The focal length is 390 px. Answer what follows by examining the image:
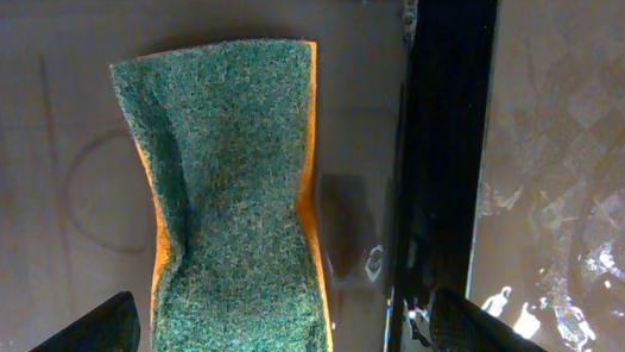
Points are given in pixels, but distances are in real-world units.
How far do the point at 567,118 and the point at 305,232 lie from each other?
10.0 centimetres

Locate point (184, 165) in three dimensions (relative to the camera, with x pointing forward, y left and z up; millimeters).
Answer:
(104, 35, 3)

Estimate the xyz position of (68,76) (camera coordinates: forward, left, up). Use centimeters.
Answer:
(11.6, 7.7, 3.1)

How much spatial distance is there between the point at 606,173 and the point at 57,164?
18.8cm

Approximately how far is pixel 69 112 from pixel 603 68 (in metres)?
0.18

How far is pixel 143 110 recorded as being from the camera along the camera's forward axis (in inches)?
3.96

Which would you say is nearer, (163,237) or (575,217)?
(163,237)

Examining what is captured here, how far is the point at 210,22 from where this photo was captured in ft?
0.39

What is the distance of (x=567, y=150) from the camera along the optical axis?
5.50 inches

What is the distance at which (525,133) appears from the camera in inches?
5.39

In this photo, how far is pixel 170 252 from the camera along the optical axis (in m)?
0.11

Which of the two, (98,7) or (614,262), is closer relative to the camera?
(98,7)

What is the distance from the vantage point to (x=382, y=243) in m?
0.14

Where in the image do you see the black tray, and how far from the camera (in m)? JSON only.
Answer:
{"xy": [14, 138], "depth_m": 0.116}

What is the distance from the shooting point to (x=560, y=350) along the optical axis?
152mm

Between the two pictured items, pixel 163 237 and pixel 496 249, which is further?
pixel 496 249

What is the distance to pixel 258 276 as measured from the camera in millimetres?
108

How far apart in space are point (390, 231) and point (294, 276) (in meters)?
0.04
